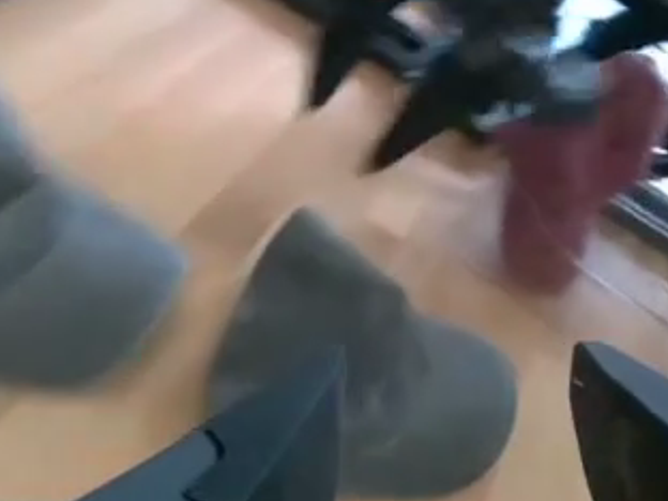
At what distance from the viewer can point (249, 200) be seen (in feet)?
1.877

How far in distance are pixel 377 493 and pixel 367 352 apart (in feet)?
0.302

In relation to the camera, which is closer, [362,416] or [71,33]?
[362,416]

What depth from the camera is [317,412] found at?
82 mm

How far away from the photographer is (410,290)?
569mm

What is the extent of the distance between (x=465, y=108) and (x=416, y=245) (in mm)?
305

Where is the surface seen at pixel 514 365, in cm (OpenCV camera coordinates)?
(14.9, 9.4, 55.8)

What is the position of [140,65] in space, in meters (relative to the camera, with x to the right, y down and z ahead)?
(-0.166, -0.160, 0.620)

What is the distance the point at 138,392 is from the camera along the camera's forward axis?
0.448 m

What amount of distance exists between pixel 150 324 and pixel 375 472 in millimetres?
167

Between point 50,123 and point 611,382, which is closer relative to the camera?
point 611,382

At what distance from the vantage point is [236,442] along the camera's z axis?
0.236 feet

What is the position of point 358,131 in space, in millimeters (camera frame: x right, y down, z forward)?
(25, -113, 665)

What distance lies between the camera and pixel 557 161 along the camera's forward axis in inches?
19.31

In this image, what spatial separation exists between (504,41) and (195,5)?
47.5cm

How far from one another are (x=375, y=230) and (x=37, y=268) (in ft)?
0.904

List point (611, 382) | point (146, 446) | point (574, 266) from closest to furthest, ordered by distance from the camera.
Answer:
point (611, 382), point (146, 446), point (574, 266)

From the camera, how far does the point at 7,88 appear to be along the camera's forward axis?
558 millimetres

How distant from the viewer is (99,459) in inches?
16.43

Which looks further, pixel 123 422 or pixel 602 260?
pixel 602 260

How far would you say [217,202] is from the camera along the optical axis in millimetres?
560

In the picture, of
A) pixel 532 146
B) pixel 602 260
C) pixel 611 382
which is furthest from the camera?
pixel 602 260

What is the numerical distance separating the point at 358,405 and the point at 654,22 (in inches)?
32.69
